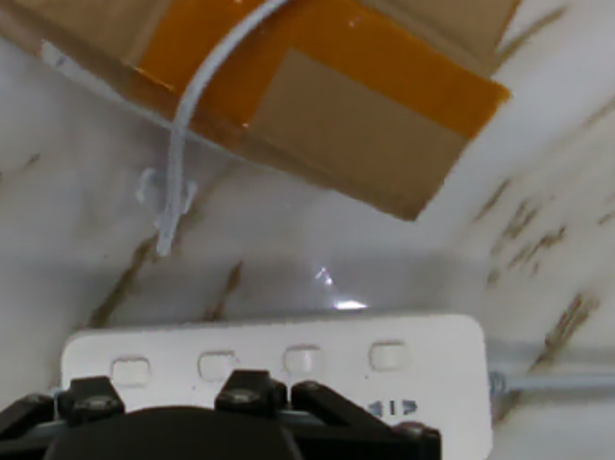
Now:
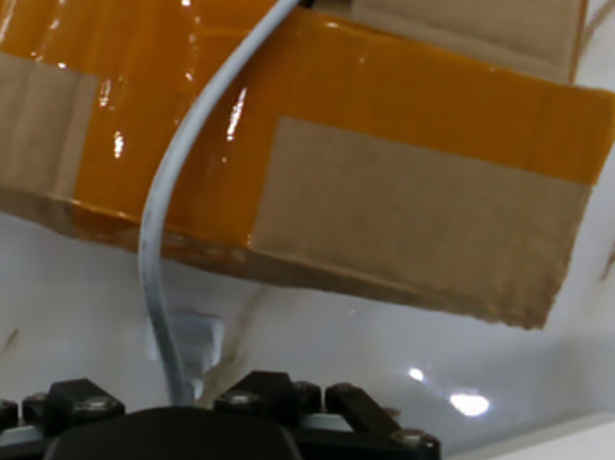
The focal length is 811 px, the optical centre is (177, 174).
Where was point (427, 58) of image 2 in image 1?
[393, 32]
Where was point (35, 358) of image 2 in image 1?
[47, 178]
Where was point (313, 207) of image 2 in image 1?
[295, 111]
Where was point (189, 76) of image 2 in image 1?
[237, 4]
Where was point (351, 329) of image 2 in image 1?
[287, 213]
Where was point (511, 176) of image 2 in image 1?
[424, 122]
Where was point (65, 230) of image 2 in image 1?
[122, 87]
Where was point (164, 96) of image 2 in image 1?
[216, 13]
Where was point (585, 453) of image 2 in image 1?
[426, 331]
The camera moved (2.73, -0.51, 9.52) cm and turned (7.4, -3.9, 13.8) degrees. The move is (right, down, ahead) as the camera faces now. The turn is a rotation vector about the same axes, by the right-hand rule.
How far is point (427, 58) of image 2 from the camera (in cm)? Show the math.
In image 1: (393, 32)
Lens distortion: small
Without the rotation = (393, 32) rotated by (-7.4, 3.9, -13.8) degrees = (420, 82)
Shift in y = 82 - 58 = 24 px
Pixels from centre = 82 - 174 = -92 px
Depth = (focal length * move down - pixels from centre * move ahead) / shift = (811 * (-0.51) - (-92) * 9.52) / 24 = (-413.61 - (-875.84)) / 24 = 462.23 / 24 = 19.3 cm
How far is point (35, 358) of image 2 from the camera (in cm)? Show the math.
In image 1: (47, 178)
Lens distortion: small
Without the rotation = (47, 178) rotated by (-7.4, 3.9, -13.8) degrees = (119, 306)
Shift in x = 119 - 35 = 84 px
Pixels from centre = 119 - 177 = -58 px
Depth = (focal length * move right - pixels from centre * move ahead) / shift = (811 * 2.73 - (-58) * 9.52) / 84 = (2214.03 - (-552.16)) / 84 = 2766.19 / 84 = 32.9 cm
